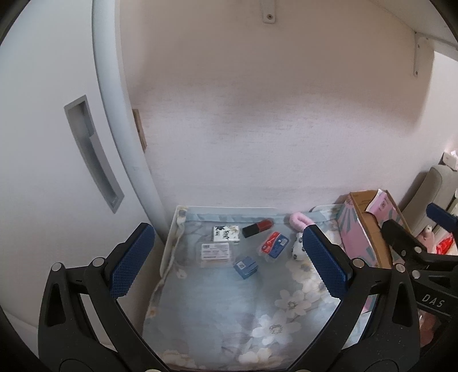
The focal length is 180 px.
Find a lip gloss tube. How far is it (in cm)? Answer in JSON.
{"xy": [264, 225], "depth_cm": 43.4}
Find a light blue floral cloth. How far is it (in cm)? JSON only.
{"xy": [209, 318], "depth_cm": 29.6}
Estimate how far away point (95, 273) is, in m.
0.052
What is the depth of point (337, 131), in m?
0.275
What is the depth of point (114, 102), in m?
0.238
